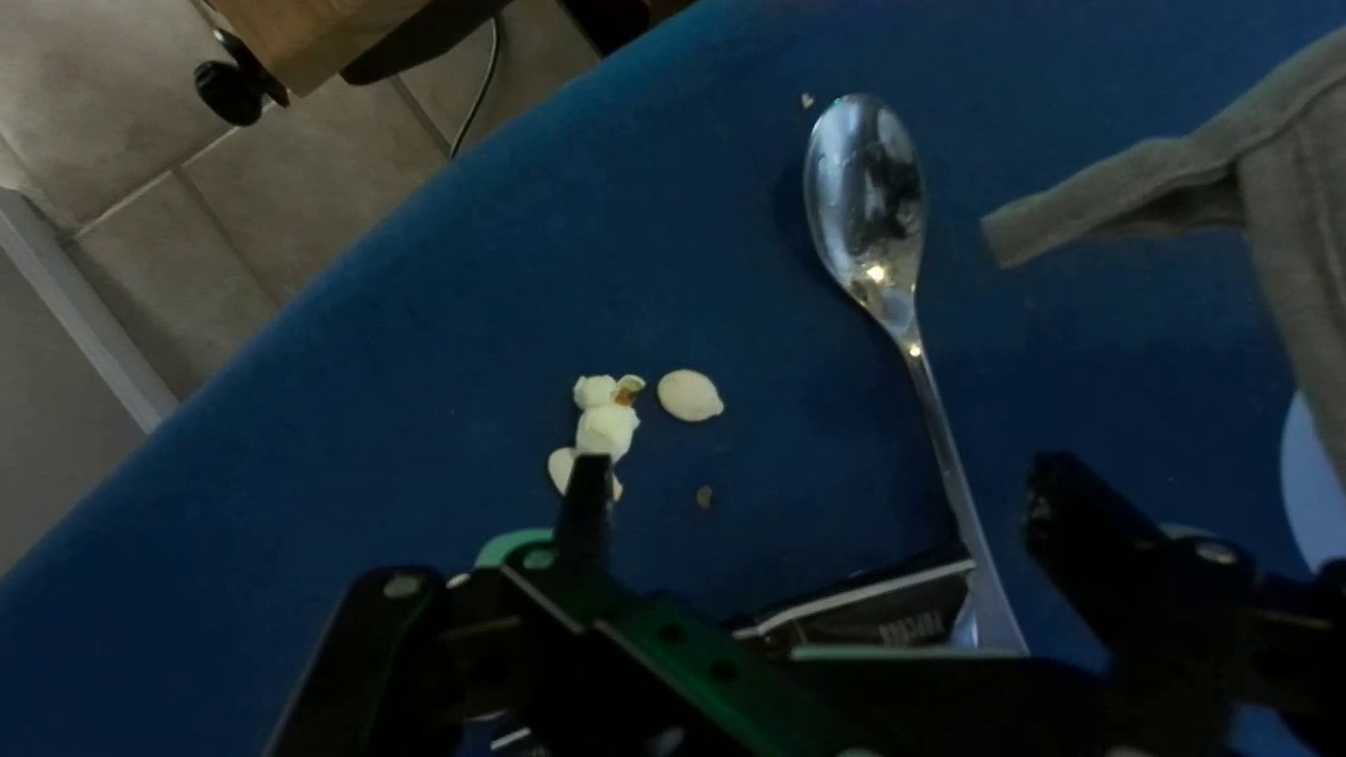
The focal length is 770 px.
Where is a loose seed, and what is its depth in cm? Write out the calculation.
Location: (690, 395)
Edges: (662, 407), (715, 385)
Size in pixels = √((715 - 662)² + (407 - 385)²) = 57 px
Physical size ≈ 1.5 cm
Distance = focal length × physical size / size in pixels = 770 × 1.5 / 57 = 20.3 cm
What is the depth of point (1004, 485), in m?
0.213
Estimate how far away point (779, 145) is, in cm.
21.0
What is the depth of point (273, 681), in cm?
19.8
